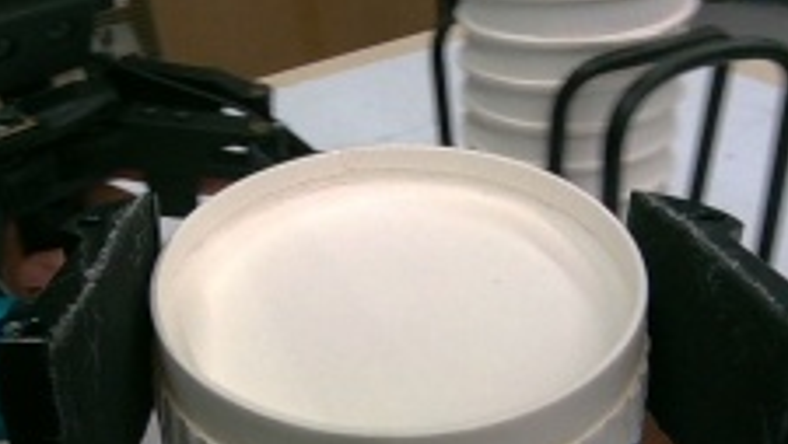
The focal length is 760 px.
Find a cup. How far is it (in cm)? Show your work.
Pixel: (404, 396)
Endpoints: (162, 428), (639, 428)
Size in pixels = 639 - 162 = 477 px
Physical size ≈ 5.3 cm
Depth = focal length × physical size / size in pixels = 760 × 5.3 / 477 = 8.4 cm
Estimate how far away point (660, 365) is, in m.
0.096
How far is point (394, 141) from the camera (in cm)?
49.5
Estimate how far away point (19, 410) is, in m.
0.072
